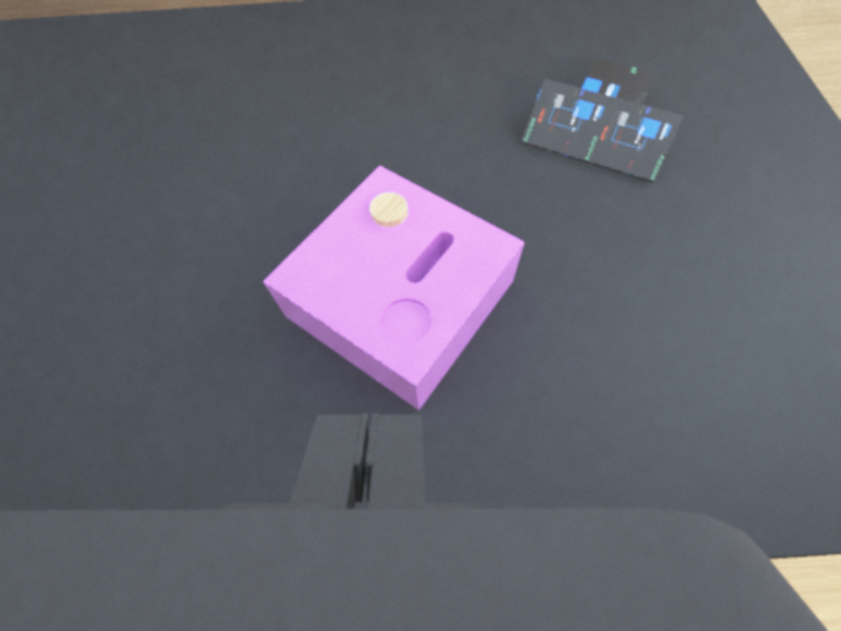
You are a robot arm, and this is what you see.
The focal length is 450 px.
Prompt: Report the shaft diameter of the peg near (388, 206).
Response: 3.5 centimeters

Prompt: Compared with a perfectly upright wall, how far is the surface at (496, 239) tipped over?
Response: 90°

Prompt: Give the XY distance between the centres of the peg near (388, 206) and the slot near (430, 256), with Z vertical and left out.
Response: 6.4 centimeters

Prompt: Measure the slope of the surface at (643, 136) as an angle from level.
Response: 37°

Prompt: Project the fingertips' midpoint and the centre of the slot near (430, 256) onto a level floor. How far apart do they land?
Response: 20.5 centimeters

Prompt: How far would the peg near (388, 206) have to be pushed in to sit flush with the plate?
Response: 0.8 centimeters

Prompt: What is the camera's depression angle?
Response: 63°

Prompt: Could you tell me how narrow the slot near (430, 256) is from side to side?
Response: 1.7 centimeters

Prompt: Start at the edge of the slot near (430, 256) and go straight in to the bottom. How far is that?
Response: 3.2 centimeters

